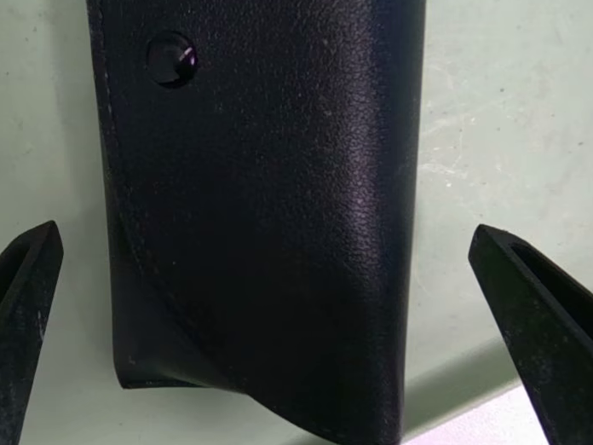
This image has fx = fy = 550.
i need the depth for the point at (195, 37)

103 mm.

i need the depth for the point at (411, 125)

116 mm.

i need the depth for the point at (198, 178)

109 mm.

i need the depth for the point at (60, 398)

146 mm.

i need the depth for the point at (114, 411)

150 mm.

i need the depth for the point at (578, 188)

160 mm.

